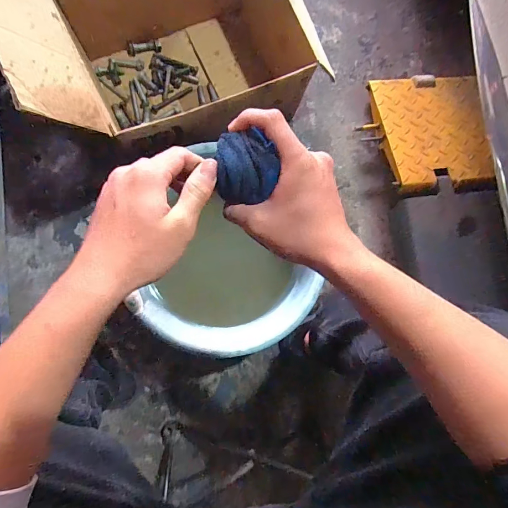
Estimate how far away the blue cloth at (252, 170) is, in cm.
28.6
